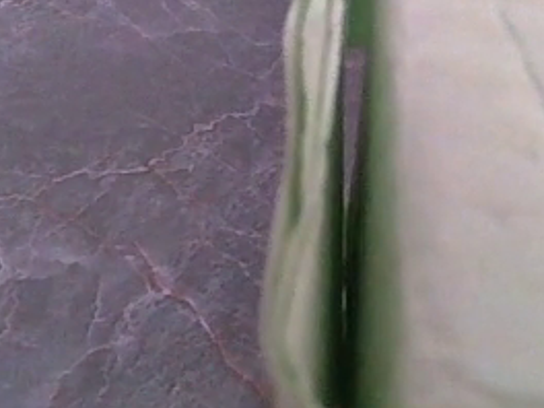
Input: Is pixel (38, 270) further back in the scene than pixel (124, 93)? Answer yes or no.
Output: no
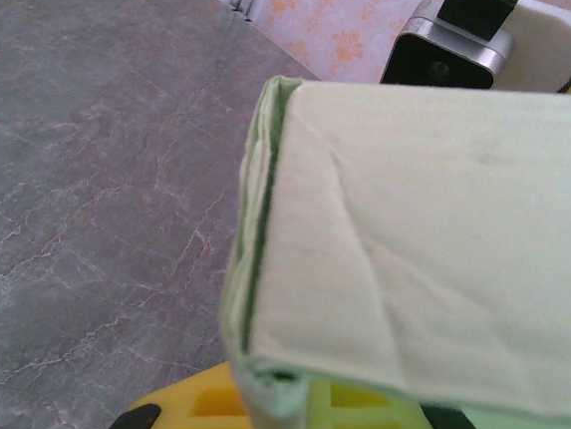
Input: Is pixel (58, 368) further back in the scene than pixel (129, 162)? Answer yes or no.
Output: no
